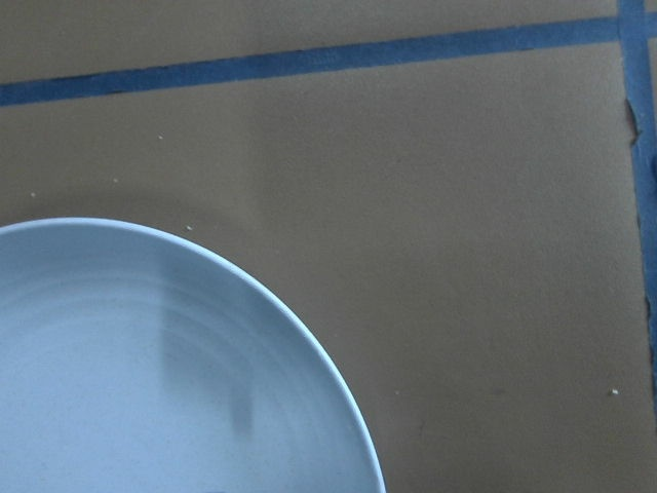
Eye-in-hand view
Prompt: I'd like the distance from the camera to the spot at 384,359. (Unit: cm) Reply in plain English.
Response: The scene depth at the spot at 384,359 is 19.0 centimeters.

Prompt: Please determine how far apart the spot at 384,359 and the spot at 459,228 are. (Unit: cm) Reply in plain English.
Response: A string stretched from the spot at 384,359 to the spot at 459,228 would measure 6.1 centimeters.

Prompt: I'd like the distance from the camera to the spot at 223,466. (Unit: cm) Reply in plain English.
Response: The spot at 223,466 has a depth from the camera of 18.9 centimeters.

Prompt: The spot at 22,426 from the spot at 186,43, distance, in cm? Reply in plain English.
Response: The spot at 22,426 and the spot at 186,43 are 17.4 centimeters apart.

Prompt: How far into the scene is the spot at 49,74, counting from the camera, in cm? Reply in plain English.
Response: The camera sees the spot at 49,74 at a depth of 20.6 centimeters.

